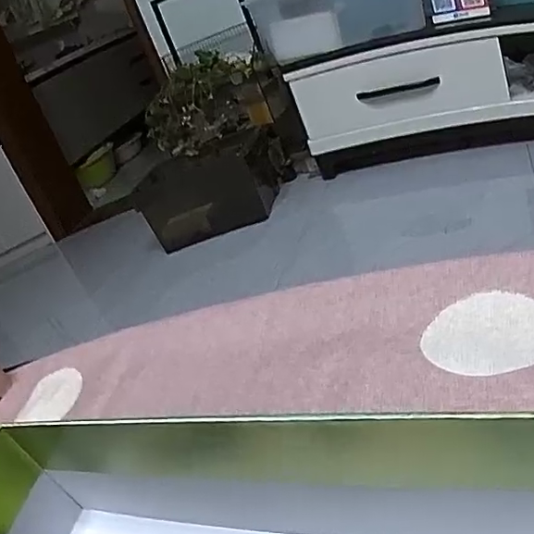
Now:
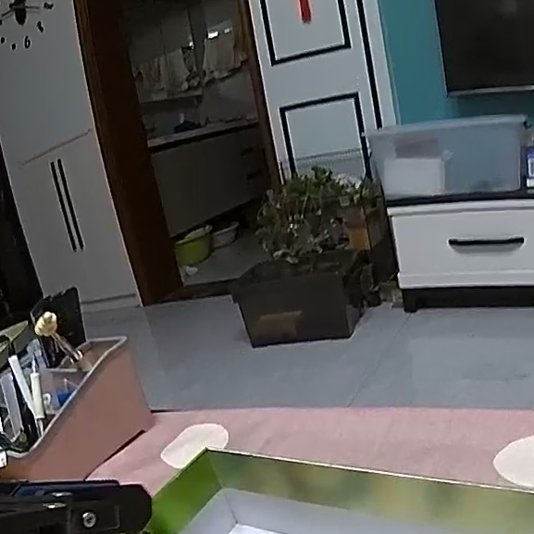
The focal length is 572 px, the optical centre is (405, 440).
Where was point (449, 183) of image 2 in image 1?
[346, 35]
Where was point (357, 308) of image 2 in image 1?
[271, 187]
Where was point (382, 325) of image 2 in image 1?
[301, 198]
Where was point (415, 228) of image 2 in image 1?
[317, 89]
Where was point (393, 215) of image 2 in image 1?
[291, 80]
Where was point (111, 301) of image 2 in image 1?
[23, 246]
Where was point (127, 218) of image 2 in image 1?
[18, 159]
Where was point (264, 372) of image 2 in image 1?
[179, 277]
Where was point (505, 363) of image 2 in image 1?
[441, 212]
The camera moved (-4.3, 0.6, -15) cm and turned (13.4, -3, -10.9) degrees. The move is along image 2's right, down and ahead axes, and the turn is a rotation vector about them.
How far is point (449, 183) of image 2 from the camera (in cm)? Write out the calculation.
In image 1: (346, 35)
Lens distortion: too large to triangulate
Estimated depth ≈ 165.5 cm
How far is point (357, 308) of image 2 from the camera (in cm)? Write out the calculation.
In image 1: (271, 187)
Lens distortion: too large to triangulate
Estimated depth ≈ 188.6 cm
